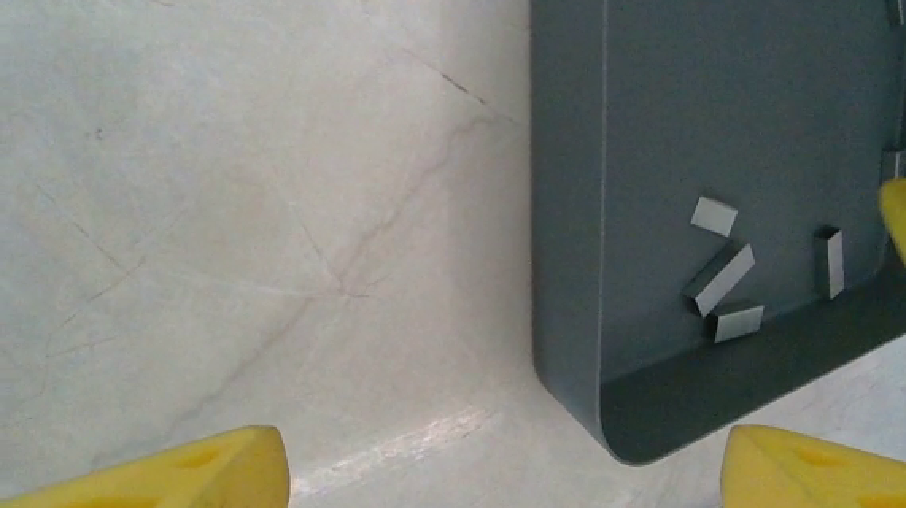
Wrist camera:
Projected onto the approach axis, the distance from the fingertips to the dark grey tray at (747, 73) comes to 19.0 cm.
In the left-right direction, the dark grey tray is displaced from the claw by 10.2 cm to the right.
